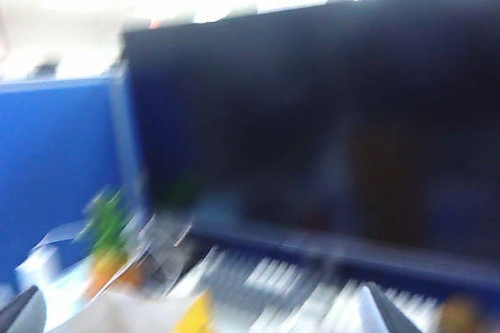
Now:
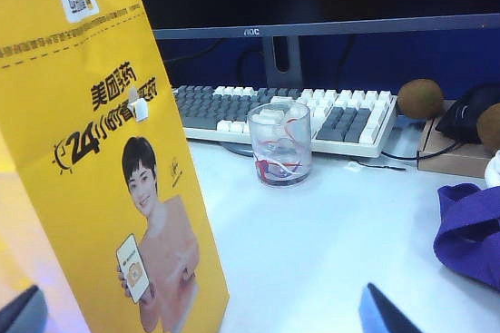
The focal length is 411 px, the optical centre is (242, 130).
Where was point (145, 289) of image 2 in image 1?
out of view
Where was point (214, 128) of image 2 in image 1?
[246, 332]
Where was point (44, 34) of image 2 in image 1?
out of view
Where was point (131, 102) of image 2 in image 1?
out of view
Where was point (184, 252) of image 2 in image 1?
out of view
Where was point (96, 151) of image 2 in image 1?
out of view
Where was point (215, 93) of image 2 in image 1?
[248, 284]
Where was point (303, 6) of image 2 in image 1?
[338, 236]
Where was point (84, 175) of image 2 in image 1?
out of view
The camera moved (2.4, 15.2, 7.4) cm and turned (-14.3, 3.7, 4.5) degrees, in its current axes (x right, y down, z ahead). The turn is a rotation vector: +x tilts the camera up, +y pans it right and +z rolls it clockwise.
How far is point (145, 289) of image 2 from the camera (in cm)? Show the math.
In image 1: out of view, so can't triangulate
Estimated depth ≈ 23.6 cm
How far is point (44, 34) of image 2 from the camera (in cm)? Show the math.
In image 1: out of view, so can't triangulate
Estimated depth ≈ 17.6 cm
